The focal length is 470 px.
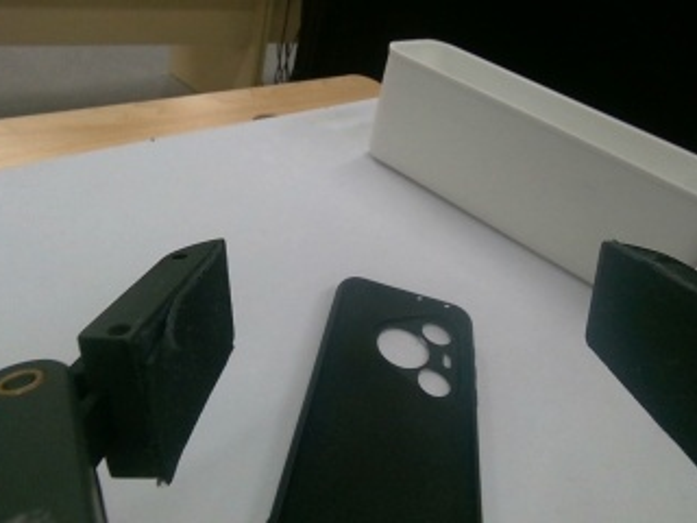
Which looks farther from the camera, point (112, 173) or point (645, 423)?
point (112, 173)

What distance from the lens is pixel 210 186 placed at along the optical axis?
0.328 metres

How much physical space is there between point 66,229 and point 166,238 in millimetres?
51

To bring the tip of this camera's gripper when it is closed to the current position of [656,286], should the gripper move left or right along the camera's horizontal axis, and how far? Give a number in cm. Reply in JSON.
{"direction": "right", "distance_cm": 4.1}

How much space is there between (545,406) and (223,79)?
6.353 ft

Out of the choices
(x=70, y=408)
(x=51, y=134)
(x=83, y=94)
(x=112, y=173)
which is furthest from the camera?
(x=83, y=94)

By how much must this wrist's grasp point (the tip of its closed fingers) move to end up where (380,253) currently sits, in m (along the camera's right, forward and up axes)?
(0.008, 0.204, 0.007)

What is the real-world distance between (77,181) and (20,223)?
0.162 feet

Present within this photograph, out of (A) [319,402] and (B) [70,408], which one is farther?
(A) [319,402]

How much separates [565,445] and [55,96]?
1991mm

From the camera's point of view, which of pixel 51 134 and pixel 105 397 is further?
pixel 51 134

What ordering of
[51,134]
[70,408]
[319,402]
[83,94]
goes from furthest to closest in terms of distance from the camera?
[83,94] → [51,134] → [319,402] → [70,408]

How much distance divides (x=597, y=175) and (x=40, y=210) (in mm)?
343

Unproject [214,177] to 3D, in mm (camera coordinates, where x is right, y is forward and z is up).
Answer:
(-95, 338, 59)

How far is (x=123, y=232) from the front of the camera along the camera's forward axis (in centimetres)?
27.2

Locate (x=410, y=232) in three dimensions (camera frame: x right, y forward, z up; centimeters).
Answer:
(4.6, 34.5, 2.1)

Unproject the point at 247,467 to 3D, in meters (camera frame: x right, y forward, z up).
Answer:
(-0.039, 0.184, -0.080)

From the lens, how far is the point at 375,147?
0.413 m

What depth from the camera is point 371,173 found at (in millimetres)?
402

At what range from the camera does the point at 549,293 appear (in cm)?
32.9

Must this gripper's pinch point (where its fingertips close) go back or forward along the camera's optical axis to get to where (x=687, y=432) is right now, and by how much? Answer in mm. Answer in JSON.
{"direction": "back", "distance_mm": 37}

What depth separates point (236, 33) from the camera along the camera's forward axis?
1666 millimetres

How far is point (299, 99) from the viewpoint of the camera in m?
0.545

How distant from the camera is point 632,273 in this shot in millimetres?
87

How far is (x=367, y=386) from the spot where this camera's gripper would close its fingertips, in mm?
126

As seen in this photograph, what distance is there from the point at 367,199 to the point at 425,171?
6.2 centimetres

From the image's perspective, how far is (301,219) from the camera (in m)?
0.325
